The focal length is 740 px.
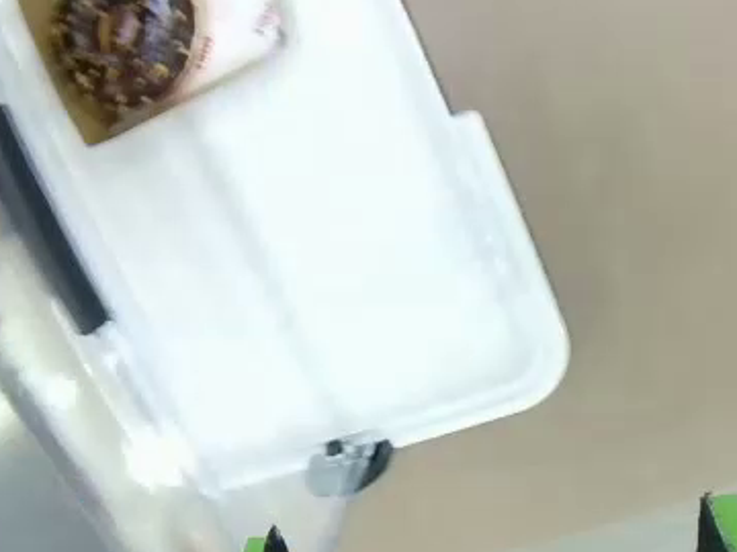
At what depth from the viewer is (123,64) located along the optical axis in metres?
0.399

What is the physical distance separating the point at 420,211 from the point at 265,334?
13.0cm

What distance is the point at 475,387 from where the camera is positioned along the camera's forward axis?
45.6cm

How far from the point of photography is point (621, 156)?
0.402 meters

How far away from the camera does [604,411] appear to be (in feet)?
1.522

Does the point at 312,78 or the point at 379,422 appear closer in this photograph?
the point at 312,78

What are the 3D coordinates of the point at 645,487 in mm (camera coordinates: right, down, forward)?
(194, 148, 482)

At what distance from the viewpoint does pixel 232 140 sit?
0.431 metres

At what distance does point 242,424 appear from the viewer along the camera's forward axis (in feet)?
1.647

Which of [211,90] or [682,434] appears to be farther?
[682,434]

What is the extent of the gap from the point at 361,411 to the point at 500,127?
20.2cm

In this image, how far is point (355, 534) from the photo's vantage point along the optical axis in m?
0.536

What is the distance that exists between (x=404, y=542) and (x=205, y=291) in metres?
0.239

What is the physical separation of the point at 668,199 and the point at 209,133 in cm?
27.2

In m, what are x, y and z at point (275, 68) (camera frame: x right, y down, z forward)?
(-0.054, -0.118, 0.410)

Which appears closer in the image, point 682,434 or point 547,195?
point 547,195

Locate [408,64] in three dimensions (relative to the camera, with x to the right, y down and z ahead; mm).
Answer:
(20, -115, 391)

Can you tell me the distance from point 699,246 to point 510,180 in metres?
0.121

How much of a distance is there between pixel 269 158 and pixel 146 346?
0.164 metres

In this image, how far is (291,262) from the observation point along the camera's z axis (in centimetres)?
45.4

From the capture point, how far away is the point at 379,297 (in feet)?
1.480
